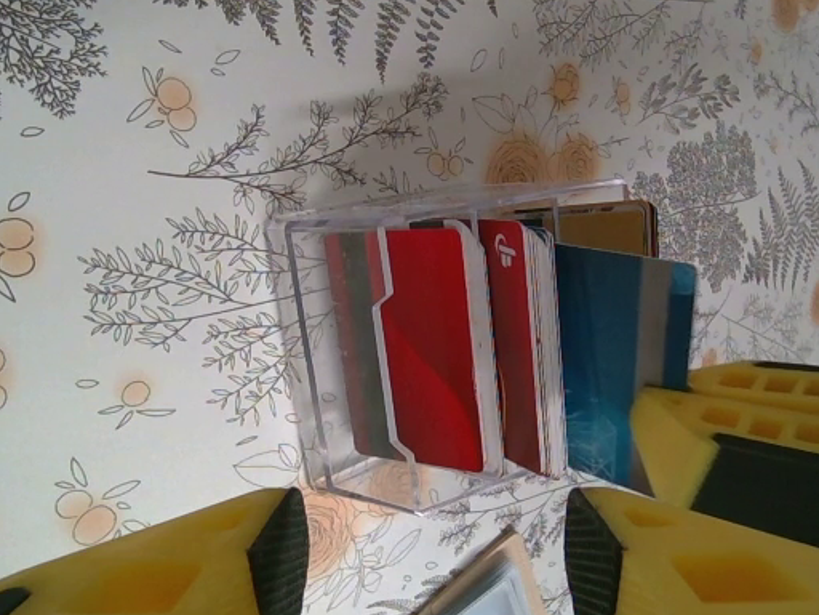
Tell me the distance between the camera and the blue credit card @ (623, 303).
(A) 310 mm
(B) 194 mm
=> B
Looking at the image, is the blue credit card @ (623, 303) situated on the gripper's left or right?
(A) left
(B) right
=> B
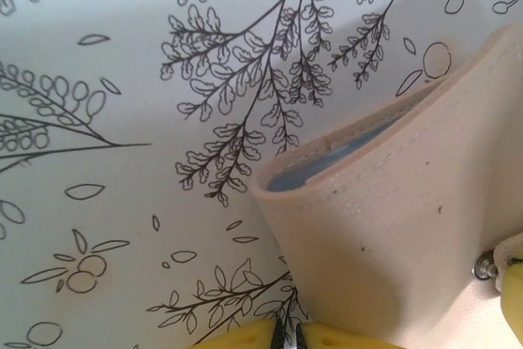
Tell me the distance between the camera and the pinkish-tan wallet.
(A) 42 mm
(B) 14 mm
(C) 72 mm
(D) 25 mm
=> C
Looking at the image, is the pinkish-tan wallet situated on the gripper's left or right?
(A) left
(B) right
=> B
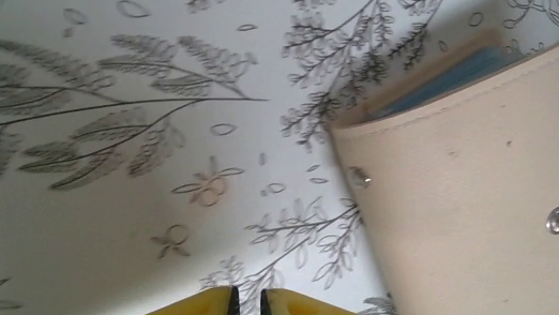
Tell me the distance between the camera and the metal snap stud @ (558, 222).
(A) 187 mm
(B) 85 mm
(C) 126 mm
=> C
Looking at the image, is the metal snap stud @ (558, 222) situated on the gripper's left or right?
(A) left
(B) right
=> B
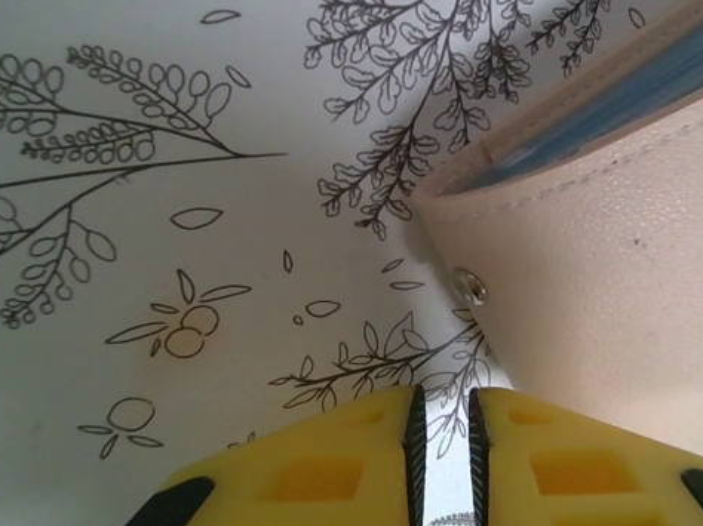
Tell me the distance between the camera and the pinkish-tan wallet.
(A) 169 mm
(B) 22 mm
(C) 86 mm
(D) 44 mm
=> C
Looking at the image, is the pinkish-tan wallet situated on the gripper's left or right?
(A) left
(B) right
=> B
